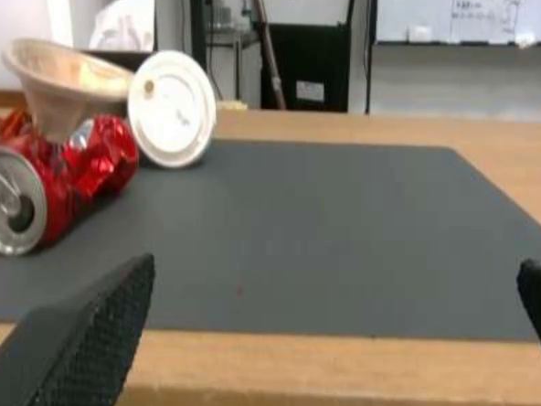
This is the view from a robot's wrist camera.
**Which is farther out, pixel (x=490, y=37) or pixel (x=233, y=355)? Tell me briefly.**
In this photo, of pixel (x=490, y=37) and pixel (x=233, y=355), the more distant one is pixel (x=490, y=37).

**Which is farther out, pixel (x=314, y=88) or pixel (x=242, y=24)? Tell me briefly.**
In this photo, of pixel (x=314, y=88) and pixel (x=242, y=24), the more distant one is pixel (x=314, y=88).

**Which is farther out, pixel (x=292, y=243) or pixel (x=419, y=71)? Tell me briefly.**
In this photo, of pixel (x=292, y=243) and pixel (x=419, y=71), the more distant one is pixel (x=419, y=71).

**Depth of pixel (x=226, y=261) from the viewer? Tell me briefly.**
The distance from the camera to pixel (x=226, y=261) is 0.3 meters.

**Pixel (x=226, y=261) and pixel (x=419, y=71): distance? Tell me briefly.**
distance from pixel (x=226, y=261) to pixel (x=419, y=71) is roughly 2.7 meters

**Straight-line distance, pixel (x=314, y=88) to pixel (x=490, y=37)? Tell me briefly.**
The straight-line distance between pixel (x=314, y=88) and pixel (x=490, y=37) is 1.0 meters.

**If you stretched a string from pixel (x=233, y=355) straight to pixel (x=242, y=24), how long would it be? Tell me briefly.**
distance from pixel (x=233, y=355) to pixel (x=242, y=24) is roughly 2.1 meters

